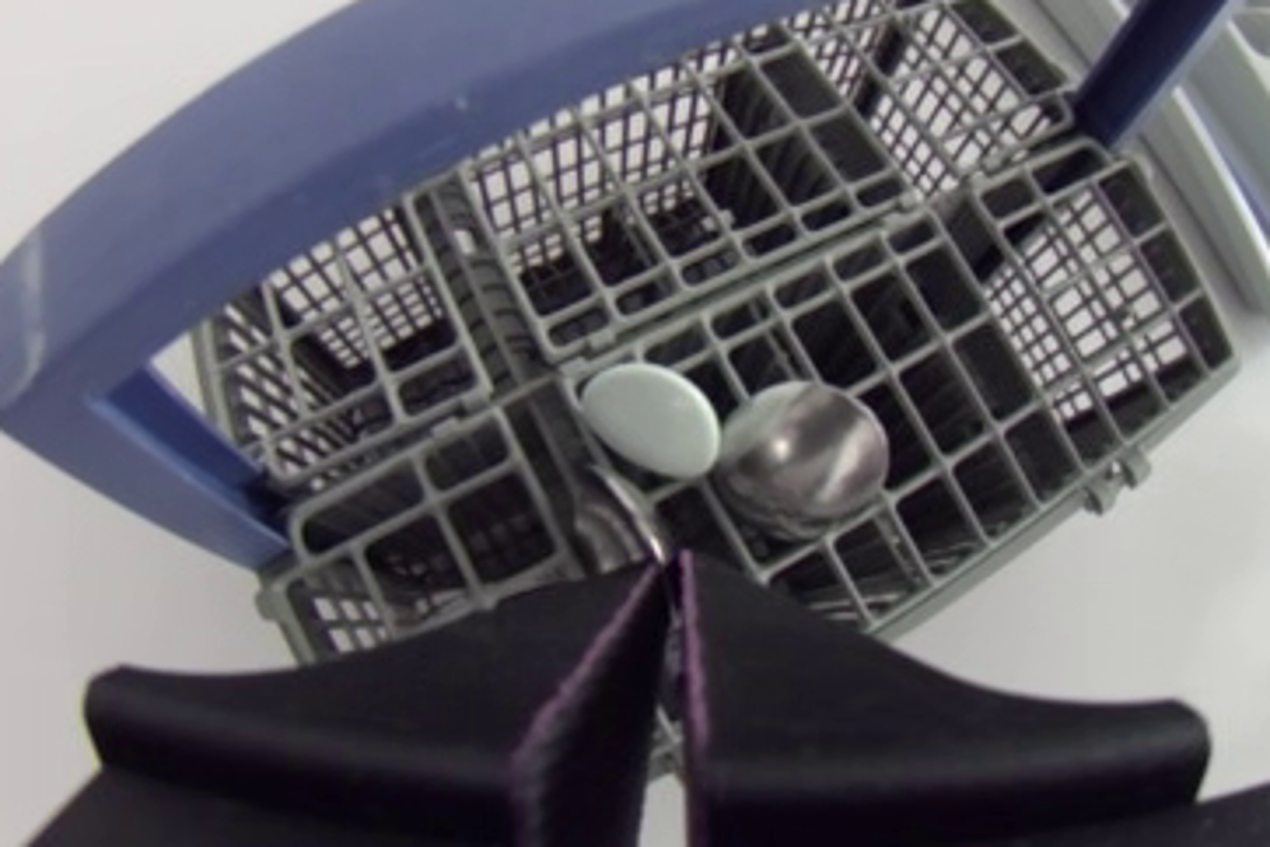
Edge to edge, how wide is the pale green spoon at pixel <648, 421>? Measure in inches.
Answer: Approximately 0.7 inches.
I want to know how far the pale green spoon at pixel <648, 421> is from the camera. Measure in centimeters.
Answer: Approximately 12.6 centimeters.
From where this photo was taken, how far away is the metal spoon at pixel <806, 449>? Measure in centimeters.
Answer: Approximately 12.8 centimeters.
